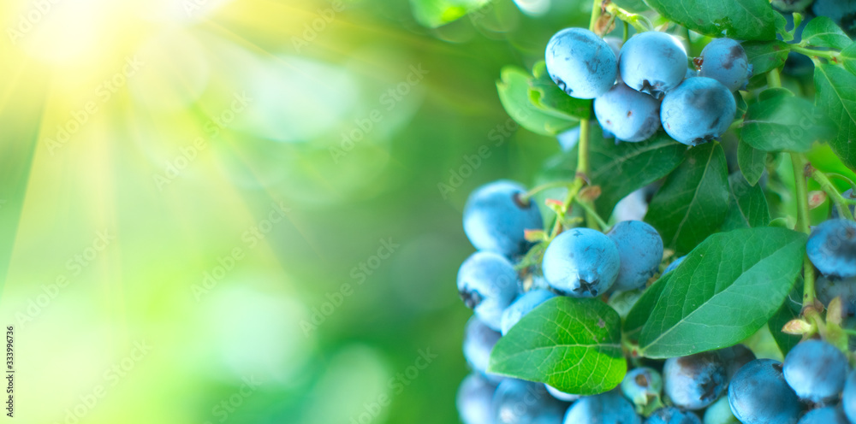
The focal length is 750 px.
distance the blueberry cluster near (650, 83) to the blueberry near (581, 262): 3.7cm
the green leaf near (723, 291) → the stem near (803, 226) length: 2.0cm
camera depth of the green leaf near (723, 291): 13.7cm
